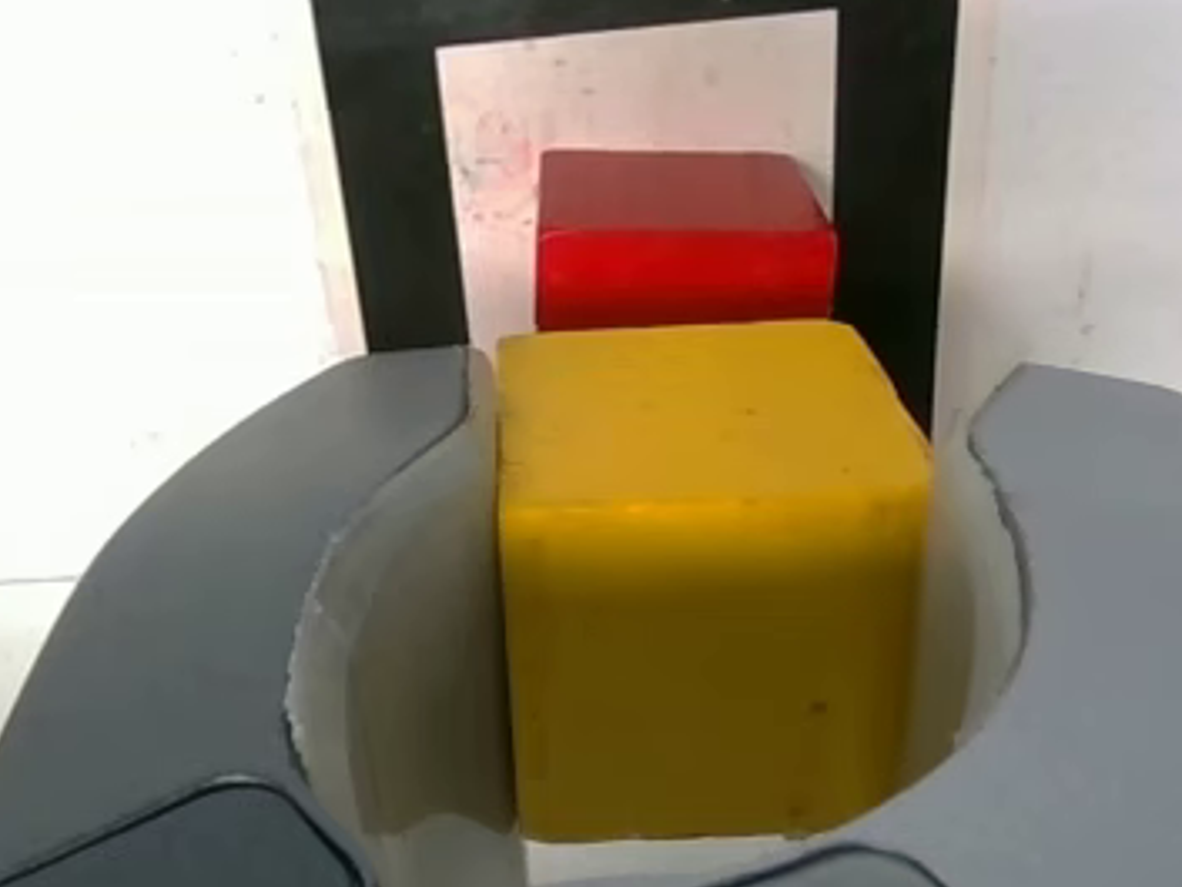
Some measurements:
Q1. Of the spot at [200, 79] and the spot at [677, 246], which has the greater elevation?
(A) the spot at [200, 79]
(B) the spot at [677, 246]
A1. B

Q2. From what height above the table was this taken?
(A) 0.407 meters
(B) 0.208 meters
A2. B

